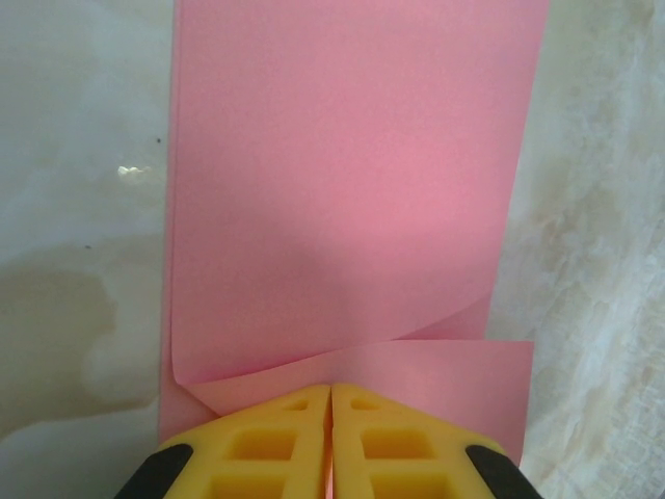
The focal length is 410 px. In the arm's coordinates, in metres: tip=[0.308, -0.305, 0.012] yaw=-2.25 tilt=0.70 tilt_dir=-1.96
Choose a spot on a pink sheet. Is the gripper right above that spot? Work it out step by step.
Pink sheet: pixel (347, 132)
Spot straight below the gripper: (328, 401)
Offset right in the image ≈ 0.005 m
Offset up in the image ≈ 0.059 m
Image right, in the arm's axes = (cos(yaw), sin(yaw)) = (cos(-2.25), sin(-2.25)) = (-0.628, -0.778)
Image up, in the arm's axes = (-sin(yaw), cos(yaw)) = (0.778, -0.628)
Move = offset right × image right + offset up × image up = 0.005 × (-0.628, -0.778) + 0.059 × (0.778, -0.628) = (0.043, -0.041) m
Target = tip + move = (0.308, -0.305) + (0.043, -0.041) = (0.351, -0.346) m
Length of the move = √(0.043² + (-0.041)²) = 0.059 m
Lined up (within 0.02 m)? 0.059 ≥ 0.02, so no
